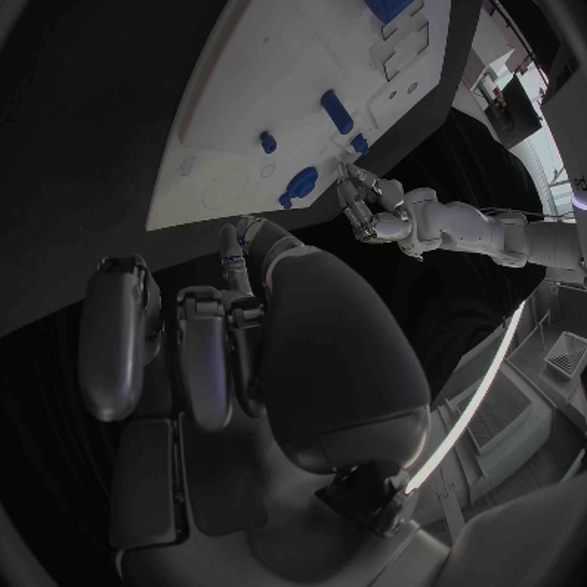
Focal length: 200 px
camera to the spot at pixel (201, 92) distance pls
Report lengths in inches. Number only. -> 3.4
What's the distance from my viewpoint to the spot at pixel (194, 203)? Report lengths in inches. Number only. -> 7.8
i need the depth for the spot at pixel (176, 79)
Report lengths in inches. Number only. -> 3.3
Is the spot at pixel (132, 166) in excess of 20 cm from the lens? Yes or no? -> No.
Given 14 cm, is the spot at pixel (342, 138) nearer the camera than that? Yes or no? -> No.
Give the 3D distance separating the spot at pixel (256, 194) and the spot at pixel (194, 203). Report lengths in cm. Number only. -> 10.2
